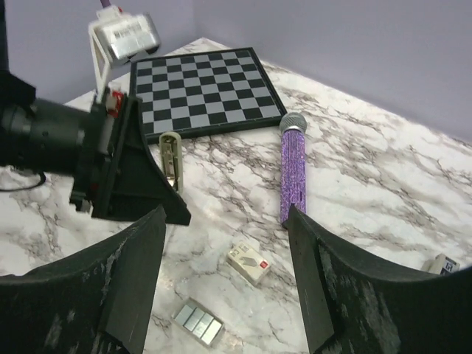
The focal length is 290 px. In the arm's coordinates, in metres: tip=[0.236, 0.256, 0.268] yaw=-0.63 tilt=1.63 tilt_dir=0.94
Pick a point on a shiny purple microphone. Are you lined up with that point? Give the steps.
Shiny purple microphone: pixel (292, 123)
Spot straight below the gripper: (233, 346)
Gap right in the picture ~ 0.107 m
Gap up in the picture ~ 0.343 m
Picture right, in the arm's axes = (cos(yaw), sin(yaw)) = (cos(-0.63), sin(-0.63)) = (0.808, -0.589)
Picture up, in the arm's axes = (-sin(yaw), cos(yaw)) = (0.589, 0.808)
Move = gap right * picture right + gap up * picture up = 0.107 * (0.808, -0.589) + 0.343 * (0.589, 0.808) = (0.288, 0.214) m
Goal = tip + move = (0.236, 0.256) + (0.288, 0.214) = (0.524, 0.470) m
Length of the move = sqrt(0.288**2 + 0.214**2) = 0.359 m
Lined up (within 0.02 m)? 0.359 >= 0.02, so no
